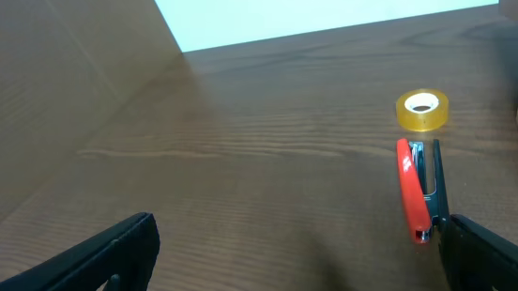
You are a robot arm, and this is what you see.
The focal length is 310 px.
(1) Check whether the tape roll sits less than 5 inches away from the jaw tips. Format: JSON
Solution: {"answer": false}
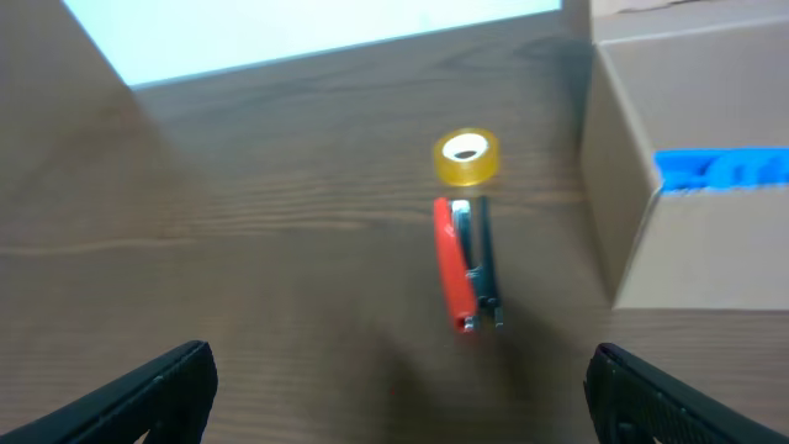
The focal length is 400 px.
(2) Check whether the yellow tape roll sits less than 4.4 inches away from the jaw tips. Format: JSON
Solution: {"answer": false}
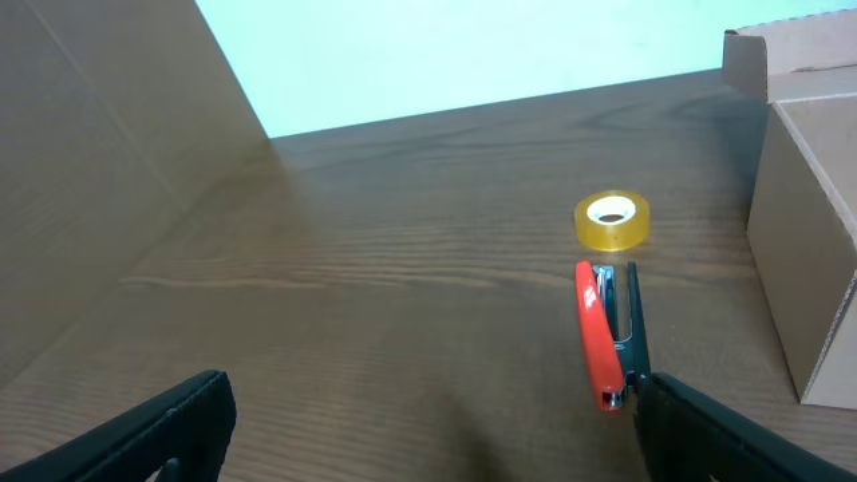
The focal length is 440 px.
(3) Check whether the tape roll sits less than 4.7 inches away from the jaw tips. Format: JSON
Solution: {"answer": false}
